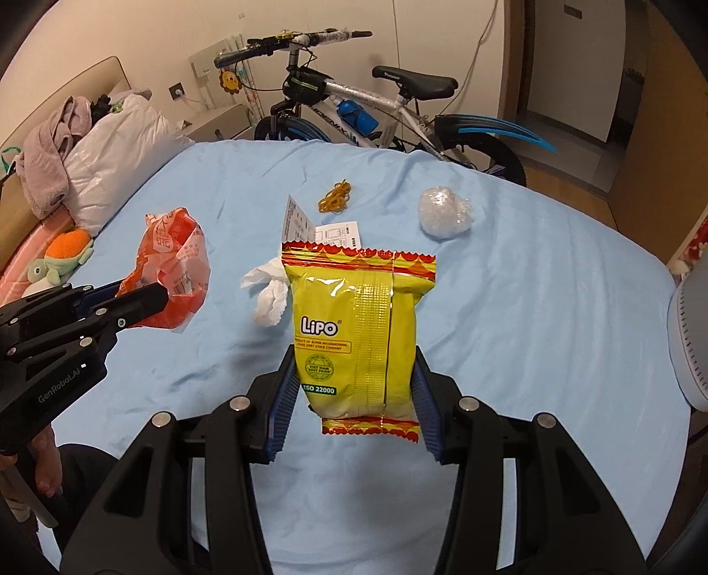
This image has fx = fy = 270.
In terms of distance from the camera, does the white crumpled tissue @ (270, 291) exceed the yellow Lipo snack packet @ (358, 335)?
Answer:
Yep
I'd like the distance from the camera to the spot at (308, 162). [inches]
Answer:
20.0 in
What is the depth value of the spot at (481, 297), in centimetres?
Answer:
28.7 cm
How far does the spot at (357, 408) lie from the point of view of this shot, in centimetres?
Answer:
10.4 cm
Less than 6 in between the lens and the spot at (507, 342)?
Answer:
Nope
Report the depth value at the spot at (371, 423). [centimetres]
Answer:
10.9 cm
